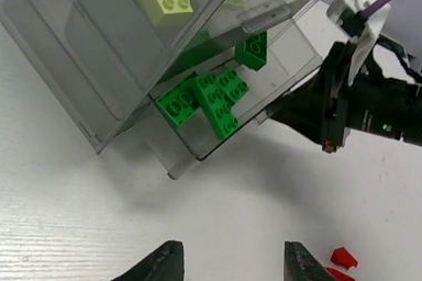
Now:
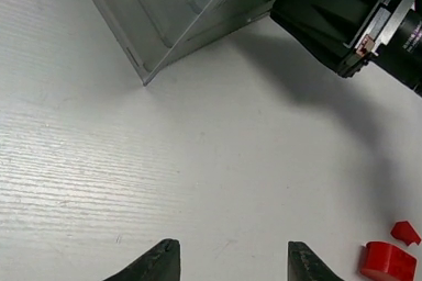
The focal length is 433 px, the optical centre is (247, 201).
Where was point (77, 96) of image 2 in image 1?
[32, 161]
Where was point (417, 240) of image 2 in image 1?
[354, 264]
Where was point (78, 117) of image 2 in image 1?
[35, 180]
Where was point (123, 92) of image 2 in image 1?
[75, 155]
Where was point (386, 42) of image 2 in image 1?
moved
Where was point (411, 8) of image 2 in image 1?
moved
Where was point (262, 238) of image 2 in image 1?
[213, 275]
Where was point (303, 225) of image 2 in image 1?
[250, 259]
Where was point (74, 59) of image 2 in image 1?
[27, 129]
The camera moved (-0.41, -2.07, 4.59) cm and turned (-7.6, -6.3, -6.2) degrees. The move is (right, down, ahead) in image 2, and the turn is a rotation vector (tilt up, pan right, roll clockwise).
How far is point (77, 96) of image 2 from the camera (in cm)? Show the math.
Same point in image 1: (32, 161)
Lens distortion: small
Corrected for the turn = (32, 161) rotated by (7.6, 6.3, 6.2) degrees = (93, 85)
Parallax in x = 93 - 77 = 16 px
Pixels from centre = 93 - 247 = -154 px
Depth = (focal length * move right - pixels from centre * move ahead) / parallax = (433 * (-0.41) - (-154) * 4.59) / 16 = (-177.53 - (-706.86)) / 16 = 529.33 / 16 = 33.1 cm
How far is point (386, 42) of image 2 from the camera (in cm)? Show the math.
Same point in image 1: it moved, so can't triangulate
Estimated depth ≈ 36.7 cm
